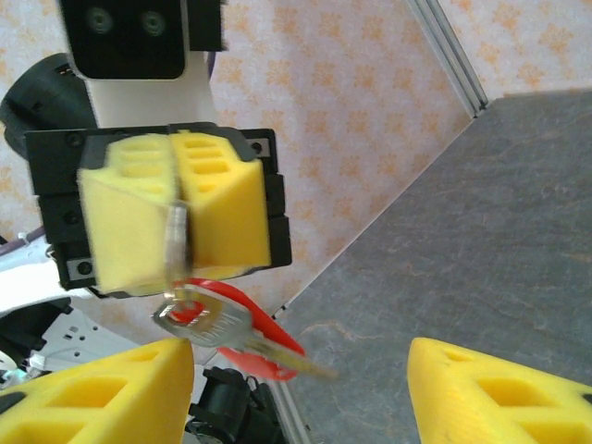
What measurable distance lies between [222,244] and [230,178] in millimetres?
20

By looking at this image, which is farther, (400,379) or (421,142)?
(421,142)

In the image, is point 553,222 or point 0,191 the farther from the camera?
point 0,191

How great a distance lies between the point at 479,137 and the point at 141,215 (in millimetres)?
770

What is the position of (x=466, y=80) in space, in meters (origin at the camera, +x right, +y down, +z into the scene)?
(0.378, -0.314, 0.812)

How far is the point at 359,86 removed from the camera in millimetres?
763

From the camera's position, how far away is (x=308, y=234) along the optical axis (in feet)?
2.669

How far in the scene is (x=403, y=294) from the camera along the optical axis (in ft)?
1.831

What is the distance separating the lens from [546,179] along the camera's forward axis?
53.2 cm

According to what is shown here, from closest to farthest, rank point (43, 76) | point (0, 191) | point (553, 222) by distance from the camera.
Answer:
point (43, 76), point (553, 222), point (0, 191)

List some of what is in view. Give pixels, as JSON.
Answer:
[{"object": "silvery key", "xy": [205, 322]}]

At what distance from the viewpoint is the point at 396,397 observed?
0.445 meters

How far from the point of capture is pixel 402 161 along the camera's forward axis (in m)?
0.841

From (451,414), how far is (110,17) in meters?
0.162

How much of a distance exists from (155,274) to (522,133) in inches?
28.57

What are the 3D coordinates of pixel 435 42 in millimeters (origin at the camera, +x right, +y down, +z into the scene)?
(294, -384, 778)

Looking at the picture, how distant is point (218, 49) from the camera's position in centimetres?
15.1

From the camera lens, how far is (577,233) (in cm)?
44.1
